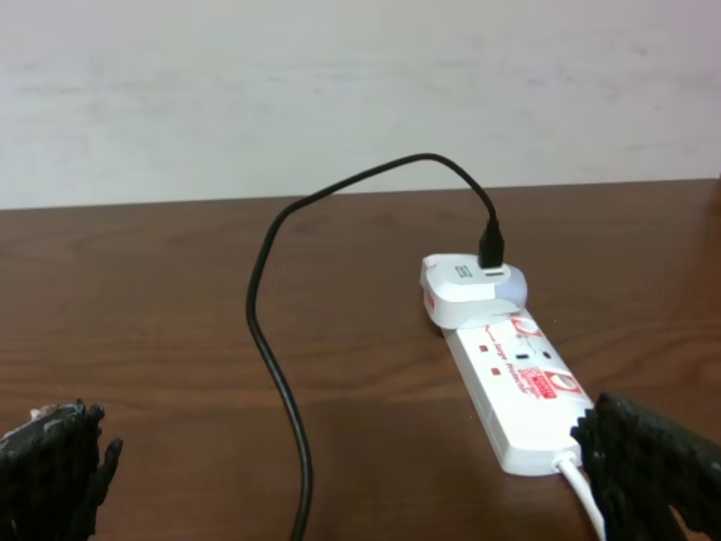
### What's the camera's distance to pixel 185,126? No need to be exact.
56 cm from the camera.

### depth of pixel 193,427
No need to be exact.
It's roughly 30 cm from the lens.

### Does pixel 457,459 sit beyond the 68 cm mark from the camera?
no

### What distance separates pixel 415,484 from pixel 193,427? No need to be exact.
The distance is about 14 cm.

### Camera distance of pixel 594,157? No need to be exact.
Depth: 64 cm.

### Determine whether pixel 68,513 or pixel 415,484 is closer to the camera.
The closer one is pixel 68,513.

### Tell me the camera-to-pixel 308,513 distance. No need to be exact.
That's 25 cm.

